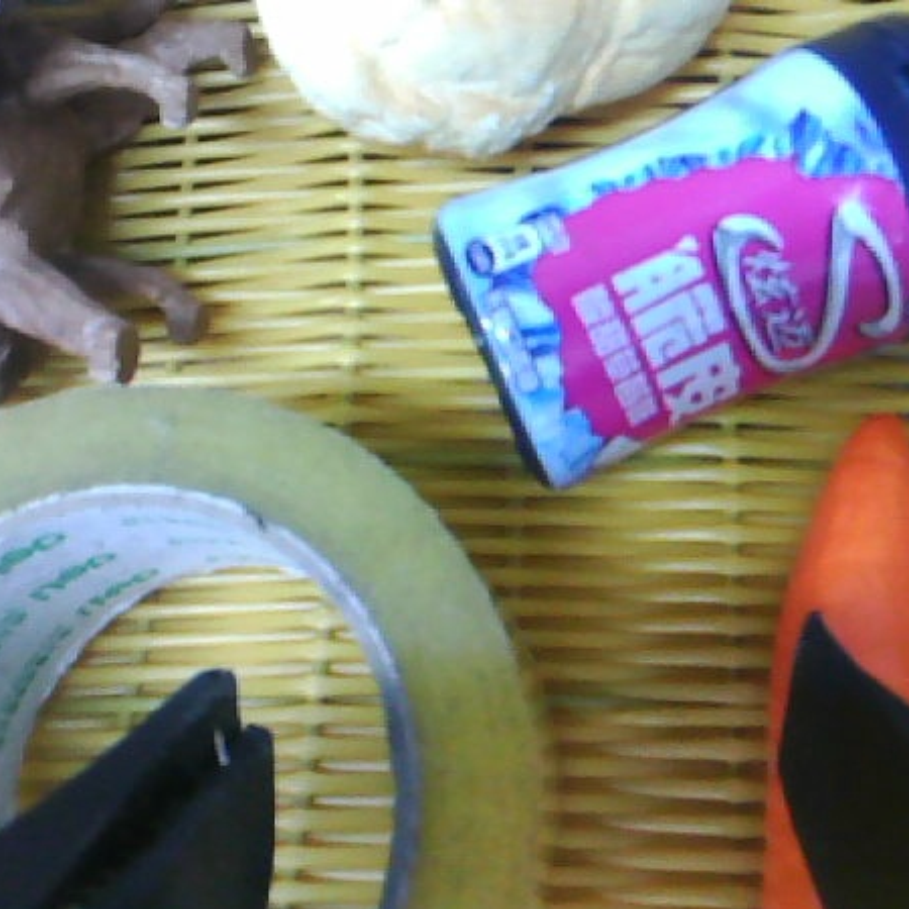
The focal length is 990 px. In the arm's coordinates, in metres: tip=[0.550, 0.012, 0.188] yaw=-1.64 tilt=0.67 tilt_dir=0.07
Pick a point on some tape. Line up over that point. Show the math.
Tape: at (457, 609)
Where the gripper would land: (530, 736)
Error right in the picture ≈ -0.009 m
Error up in the picture ≈ 0.015 m
Picture right, in the arm's axes = (cos(yaw), sin(yaw)) = (cos(-1.64), sin(-1.64)) = (-0.069, -0.998)
Picture up, in the arm's axes = (-sin(yaw), cos(yaw)) = (0.998, -0.069)
Move = error right × picture right + error up × picture up = -0.009 × (-0.069, -0.998) + 0.015 × (0.998, -0.069) = (0.016, 0.008) m
New position = tip + move = (0.550, 0.012) + (0.016, 0.008) = (0.566, 0.020) m
Length of the move = √(0.016² + 0.008²) = 0.018 m
Lined up before the move (within 0.02 m)? 0.018 < 0.02, so yes
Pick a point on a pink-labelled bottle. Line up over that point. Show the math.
Pink-labelled bottle: at (730, 261)
Where the gripper would land: (530, 736)
Error right in the picture ≈ 0.030 m
Error up in the picture ≈ 0.065 m
Picture right, in the arm's axes = (cos(yaw), sin(yaw)) = (cos(-1.64), sin(-1.64)) = (-0.069, -0.998)
Picture up, in the arm's axes = (-sin(yaw), cos(yaw)) = (0.998, -0.069)
Move = error right × picture right + error up × picture up = 0.030 × (-0.069, -0.998) + 0.065 × (0.998, -0.069) = (0.063, -0.034) m
New position = tip + move = (0.550, 0.012) + (0.063, -0.034) = (0.613, -0.022) m
Length of the move = √(0.063² + (-0.034)²) = 0.072 m
Lined up before the move (within 0.02 m)? 0.072 ≥ 0.02, so no
